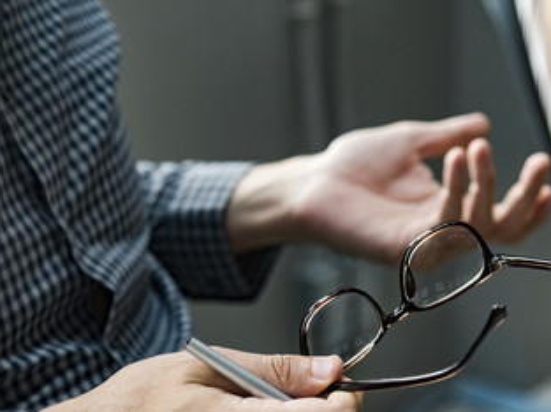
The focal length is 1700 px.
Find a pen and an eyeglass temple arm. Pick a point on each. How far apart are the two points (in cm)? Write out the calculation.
Pen: at (270, 391), depth ≈ 84.6 cm
Eyeglass temple arm: at (432, 375), depth ≈ 85.3 cm
Difference in the image plane ≈ 8.1 cm
Depth difference = 85.3 - 84.6 = 0.7 cm
Total distance = √(difference in the image plane² + depth difference²) = √(8.1² + 0.7²) = 8.1 cm
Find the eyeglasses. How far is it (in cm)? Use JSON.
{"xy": [419, 293], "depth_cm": 94.6}
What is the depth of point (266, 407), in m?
0.835
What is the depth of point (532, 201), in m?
1.171
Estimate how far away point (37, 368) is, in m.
1.031
